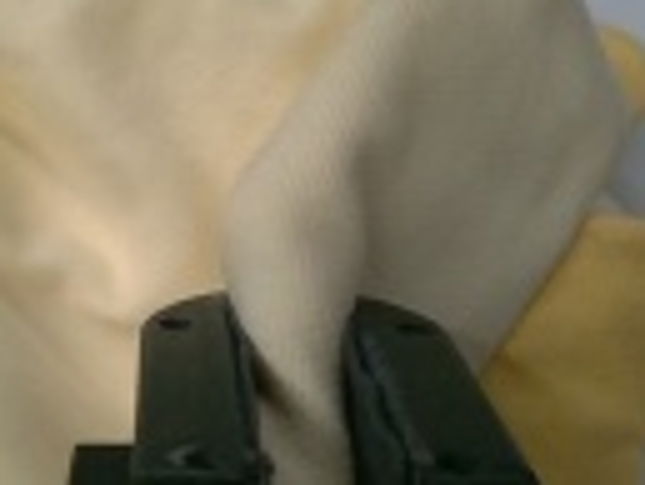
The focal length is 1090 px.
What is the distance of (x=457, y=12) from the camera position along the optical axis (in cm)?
11.2

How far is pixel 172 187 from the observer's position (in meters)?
0.111

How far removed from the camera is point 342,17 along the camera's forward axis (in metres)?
0.114

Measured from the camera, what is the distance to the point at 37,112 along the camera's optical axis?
0.374 feet

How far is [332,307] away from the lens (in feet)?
0.318

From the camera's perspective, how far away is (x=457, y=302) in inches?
4.77

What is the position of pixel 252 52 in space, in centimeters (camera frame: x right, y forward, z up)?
(-0.8, 11.3, 1.9)

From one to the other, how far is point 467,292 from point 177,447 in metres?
0.054

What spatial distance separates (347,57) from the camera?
10.5 cm

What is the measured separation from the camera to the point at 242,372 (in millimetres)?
88

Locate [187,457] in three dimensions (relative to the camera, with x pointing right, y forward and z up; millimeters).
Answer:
(-9, 74, -15)

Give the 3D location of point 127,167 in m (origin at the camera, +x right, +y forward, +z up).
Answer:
(-0.020, 0.112, 0.008)

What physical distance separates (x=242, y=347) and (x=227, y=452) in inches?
0.76

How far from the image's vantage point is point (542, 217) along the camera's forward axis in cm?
12.7
